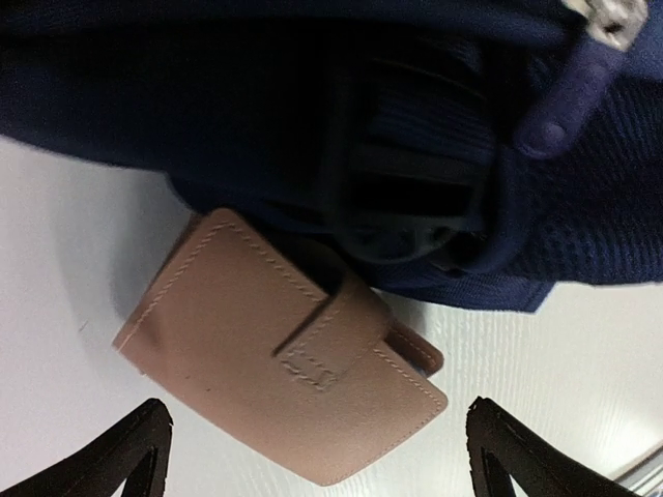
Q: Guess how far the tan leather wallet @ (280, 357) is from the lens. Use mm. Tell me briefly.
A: Seen from the camera, the tan leather wallet @ (280, 357) lies at a depth of 106mm.
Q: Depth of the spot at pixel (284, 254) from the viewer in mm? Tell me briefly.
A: In camera coordinates, the spot at pixel (284, 254) has a depth of 101mm.
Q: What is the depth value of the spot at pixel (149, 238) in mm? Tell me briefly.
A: The distance between the lens and the spot at pixel (149, 238) is 121mm.
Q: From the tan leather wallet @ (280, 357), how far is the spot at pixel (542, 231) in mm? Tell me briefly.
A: As the crow flies, the tan leather wallet @ (280, 357) to the spot at pixel (542, 231) is 82mm.
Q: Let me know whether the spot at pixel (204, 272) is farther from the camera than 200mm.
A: no
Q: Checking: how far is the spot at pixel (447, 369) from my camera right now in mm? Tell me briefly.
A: The camera sees the spot at pixel (447, 369) at a depth of 139mm.
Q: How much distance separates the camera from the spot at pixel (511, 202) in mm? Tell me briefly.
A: From the viewpoint of this photo, the spot at pixel (511, 202) is 65mm away.
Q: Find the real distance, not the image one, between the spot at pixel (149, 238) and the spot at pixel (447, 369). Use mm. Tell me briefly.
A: The distance separating the spot at pixel (149, 238) and the spot at pixel (447, 369) is roughly 132mm.
